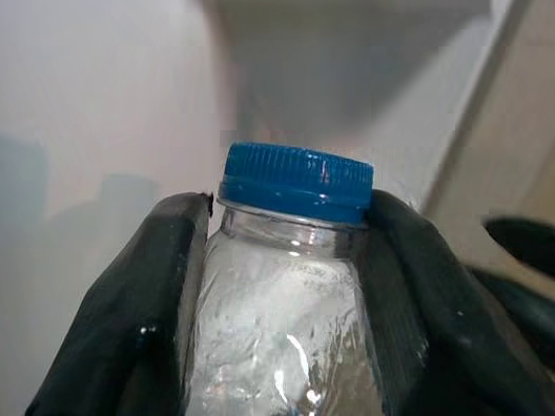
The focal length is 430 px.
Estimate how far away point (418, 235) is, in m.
0.075
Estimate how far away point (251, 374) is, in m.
0.083
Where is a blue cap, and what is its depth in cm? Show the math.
Pixel: (297, 180)
Edge pixels: (225, 168), (370, 194)
Size in the image = √((370 - 225)² + (194 - 168)²) = 147 px
True size ≈ 3.0 cm
Distance = focal length × true size / size in the image = 430 × 3.0 / 147 = 8.8 cm
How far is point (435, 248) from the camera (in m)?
0.072
